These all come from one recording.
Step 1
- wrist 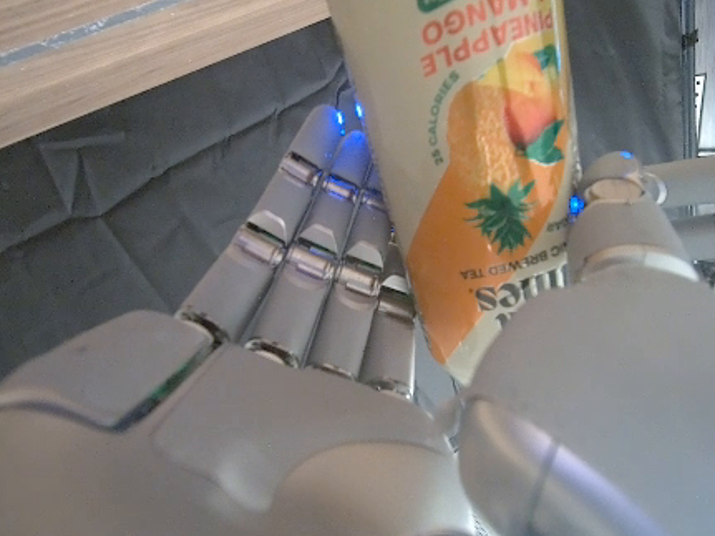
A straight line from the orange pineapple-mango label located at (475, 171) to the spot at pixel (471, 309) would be 3.4 centimetres long.
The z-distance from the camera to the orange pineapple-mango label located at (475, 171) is 8.8 centimetres.
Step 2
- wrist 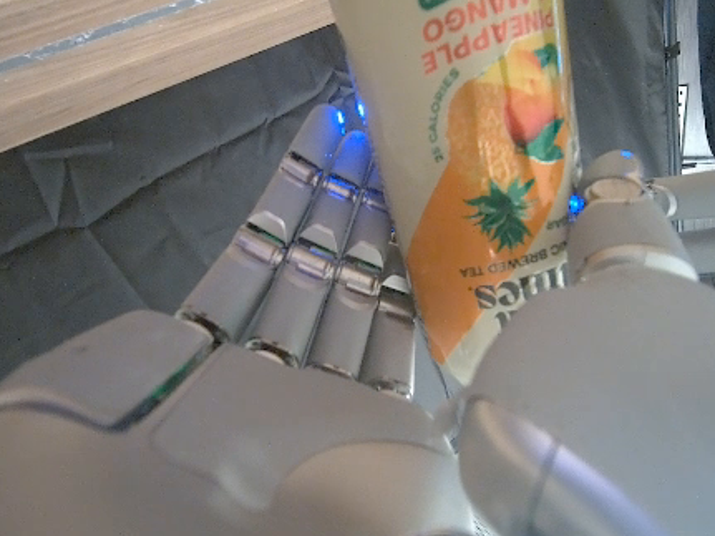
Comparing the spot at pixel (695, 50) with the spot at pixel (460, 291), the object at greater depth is the spot at pixel (695, 50).
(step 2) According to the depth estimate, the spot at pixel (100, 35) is 24.4 centimetres from the camera.
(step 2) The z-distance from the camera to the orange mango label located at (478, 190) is 9.3 centimetres.
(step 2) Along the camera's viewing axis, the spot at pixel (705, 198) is 16.4 centimetres out.
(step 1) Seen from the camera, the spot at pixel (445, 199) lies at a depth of 9.2 centimetres.
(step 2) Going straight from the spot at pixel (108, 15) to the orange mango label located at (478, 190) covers 25.1 centimetres.
